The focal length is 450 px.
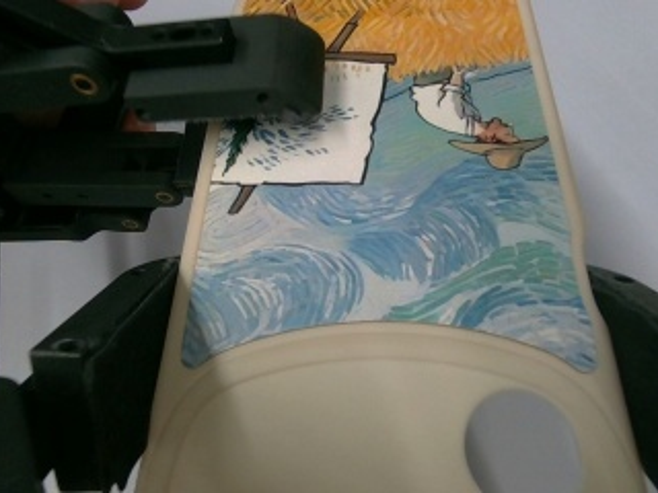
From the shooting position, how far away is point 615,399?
7.0 centimetres

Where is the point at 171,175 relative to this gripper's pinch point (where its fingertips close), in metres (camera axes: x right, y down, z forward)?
(-0.050, -0.025, 0.005)

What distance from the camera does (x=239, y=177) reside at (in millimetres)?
90

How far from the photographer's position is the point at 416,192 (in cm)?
8.5

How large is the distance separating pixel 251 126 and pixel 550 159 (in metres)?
0.060

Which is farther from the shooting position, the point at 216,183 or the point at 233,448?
the point at 216,183

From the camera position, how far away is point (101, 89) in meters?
0.090

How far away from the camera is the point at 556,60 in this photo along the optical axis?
0.207 meters

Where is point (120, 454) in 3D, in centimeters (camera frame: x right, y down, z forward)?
(-3.1, 3.1, 6.5)

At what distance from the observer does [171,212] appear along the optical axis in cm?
21.8

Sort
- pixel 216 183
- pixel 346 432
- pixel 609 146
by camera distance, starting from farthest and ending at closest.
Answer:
pixel 609 146 → pixel 216 183 → pixel 346 432

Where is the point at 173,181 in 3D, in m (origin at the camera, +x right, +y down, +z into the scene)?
(-0.039, -0.016, 0.113)

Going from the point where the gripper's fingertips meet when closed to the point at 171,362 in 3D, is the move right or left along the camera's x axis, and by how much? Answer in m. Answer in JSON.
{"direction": "left", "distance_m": 0.035}

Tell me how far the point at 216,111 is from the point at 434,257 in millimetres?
55

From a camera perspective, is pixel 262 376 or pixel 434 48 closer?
pixel 262 376

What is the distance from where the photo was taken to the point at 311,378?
0.238ft

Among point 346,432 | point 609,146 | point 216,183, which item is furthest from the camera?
point 609,146

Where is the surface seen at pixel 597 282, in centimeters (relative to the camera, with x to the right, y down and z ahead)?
(4.7, 0.6, 7.9)

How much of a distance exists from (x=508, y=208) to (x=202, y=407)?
6.4 cm

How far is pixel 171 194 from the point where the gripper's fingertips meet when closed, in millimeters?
54

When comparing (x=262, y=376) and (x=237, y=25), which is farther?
(x=237, y=25)

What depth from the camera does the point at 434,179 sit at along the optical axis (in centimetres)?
8.6

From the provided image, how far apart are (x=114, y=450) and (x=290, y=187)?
0.053m

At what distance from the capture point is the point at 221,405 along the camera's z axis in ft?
0.237

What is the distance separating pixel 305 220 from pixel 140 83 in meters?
0.046

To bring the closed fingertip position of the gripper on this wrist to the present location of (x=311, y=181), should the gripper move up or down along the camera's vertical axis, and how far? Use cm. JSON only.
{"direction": "up", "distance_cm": 1.9}

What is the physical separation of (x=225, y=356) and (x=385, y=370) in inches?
1.05
